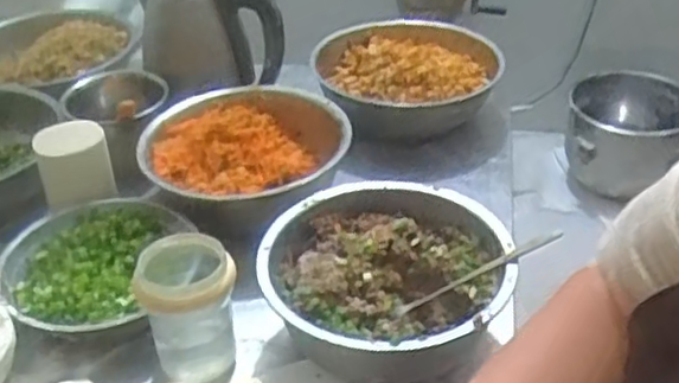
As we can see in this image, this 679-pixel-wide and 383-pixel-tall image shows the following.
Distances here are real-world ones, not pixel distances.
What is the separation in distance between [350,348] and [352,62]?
1.873 ft

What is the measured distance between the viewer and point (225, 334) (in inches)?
29.45

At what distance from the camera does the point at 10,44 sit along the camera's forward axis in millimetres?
1160

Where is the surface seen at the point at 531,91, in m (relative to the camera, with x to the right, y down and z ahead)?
(0.517, -0.268, 2.185)

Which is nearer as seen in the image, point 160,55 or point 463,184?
point 463,184

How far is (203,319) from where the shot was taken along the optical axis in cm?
73.2

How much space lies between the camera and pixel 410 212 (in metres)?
0.863

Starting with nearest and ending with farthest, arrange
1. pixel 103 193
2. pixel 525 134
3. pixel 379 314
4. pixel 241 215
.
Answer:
pixel 379 314, pixel 241 215, pixel 103 193, pixel 525 134

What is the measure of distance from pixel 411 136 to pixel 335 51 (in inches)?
6.40

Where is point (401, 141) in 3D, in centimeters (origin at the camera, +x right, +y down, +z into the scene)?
(8.4, -6.8, 110.2)

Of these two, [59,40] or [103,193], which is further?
[59,40]

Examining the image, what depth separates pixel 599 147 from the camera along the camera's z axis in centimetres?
202.9

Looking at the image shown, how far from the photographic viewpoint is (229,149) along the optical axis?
99.8cm

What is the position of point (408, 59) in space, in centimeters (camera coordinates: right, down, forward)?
(9.4, -18.0, 110.8)

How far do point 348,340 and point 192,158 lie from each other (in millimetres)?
408

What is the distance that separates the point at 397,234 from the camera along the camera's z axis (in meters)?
0.793

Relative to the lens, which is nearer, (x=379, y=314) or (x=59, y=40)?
(x=379, y=314)

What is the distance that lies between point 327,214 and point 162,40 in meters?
0.409

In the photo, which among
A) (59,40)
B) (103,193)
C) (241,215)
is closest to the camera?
(241,215)

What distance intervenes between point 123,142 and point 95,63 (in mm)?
149

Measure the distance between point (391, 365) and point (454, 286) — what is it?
4.62 inches

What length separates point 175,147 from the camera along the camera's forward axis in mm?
968

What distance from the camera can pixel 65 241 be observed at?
2.852ft
